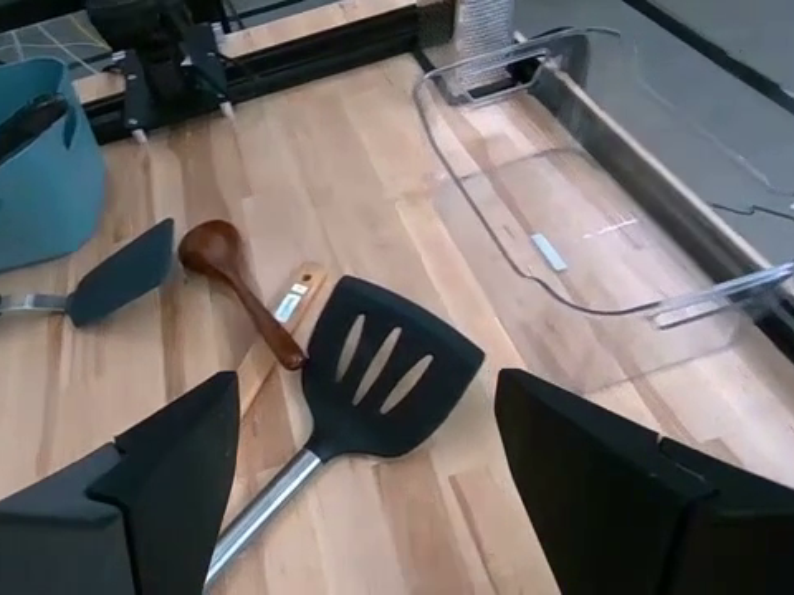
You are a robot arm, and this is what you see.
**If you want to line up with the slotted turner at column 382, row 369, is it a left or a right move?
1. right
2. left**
1.

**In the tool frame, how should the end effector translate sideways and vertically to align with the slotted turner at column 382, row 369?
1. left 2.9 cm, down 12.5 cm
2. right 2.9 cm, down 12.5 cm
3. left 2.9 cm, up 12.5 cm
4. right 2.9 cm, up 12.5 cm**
2.

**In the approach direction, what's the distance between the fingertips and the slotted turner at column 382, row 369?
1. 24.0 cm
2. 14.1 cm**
1.

